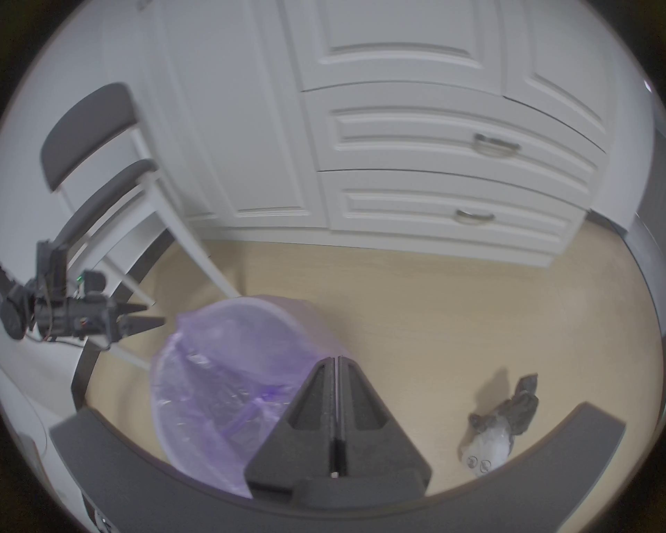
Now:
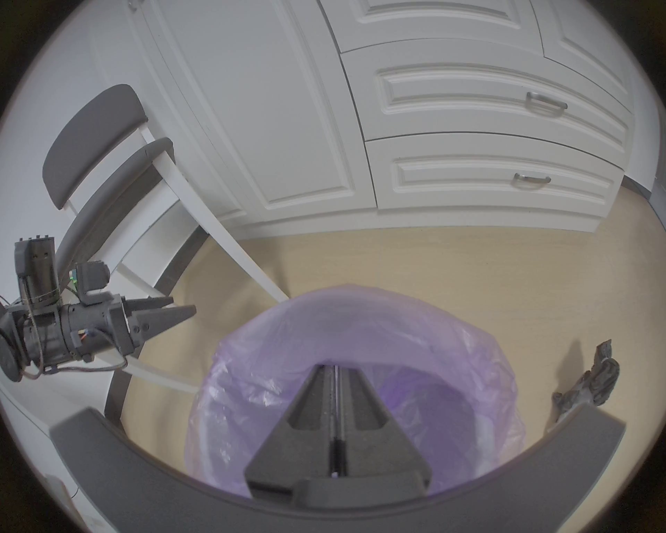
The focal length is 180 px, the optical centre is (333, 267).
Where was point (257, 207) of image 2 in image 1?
[227, 214]
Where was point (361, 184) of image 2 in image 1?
[315, 207]
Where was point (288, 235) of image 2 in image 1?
[253, 242]
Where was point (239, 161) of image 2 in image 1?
[214, 171]
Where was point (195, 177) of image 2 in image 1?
[176, 178]
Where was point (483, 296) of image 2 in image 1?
[409, 316]
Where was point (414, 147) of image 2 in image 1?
[360, 181]
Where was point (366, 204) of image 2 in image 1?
[319, 224]
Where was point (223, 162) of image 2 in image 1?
[201, 170]
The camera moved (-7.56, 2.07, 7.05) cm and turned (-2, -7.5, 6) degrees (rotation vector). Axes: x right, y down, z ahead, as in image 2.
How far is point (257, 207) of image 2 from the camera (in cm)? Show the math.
Same point in image 1: (227, 214)
Lens distortion: too large to triangulate
Depth by eye ≈ 57.0 cm
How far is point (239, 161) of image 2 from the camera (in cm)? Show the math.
Same point in image 1: (214, 171)
Lens distortion: too large to triangulate
Depth by eye ≈ 43.0 cm
